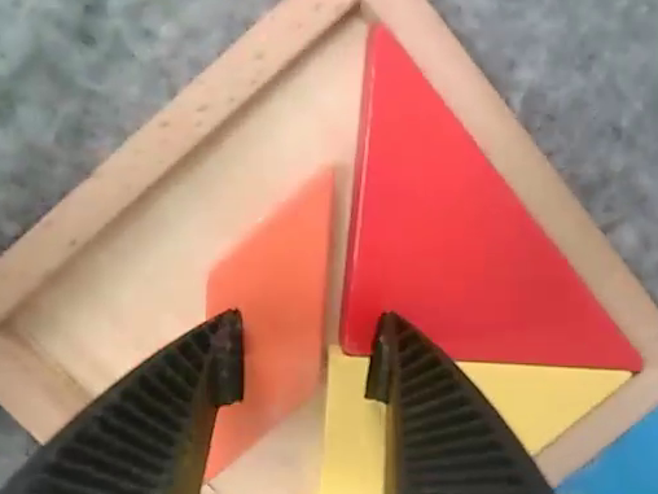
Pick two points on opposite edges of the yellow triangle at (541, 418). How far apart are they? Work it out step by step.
Real size ≈ 2.0 cm
Edges: (540, 451), (544, 366)
Size in the image = √((544 - 540)² + (451 - 366)²) = 85 px
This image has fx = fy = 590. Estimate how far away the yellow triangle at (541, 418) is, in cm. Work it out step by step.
Distance = focal length · real size / size in the image = 590 · 2.0 / 85 = 13.9 cm
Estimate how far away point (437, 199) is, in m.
0.126
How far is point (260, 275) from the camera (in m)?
0.131
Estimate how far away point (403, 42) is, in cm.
12.2
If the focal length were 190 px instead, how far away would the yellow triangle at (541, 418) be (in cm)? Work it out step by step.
Distance = focal length · real size / size in the image = 190 · 2.0 / 85 = 4.5 cm
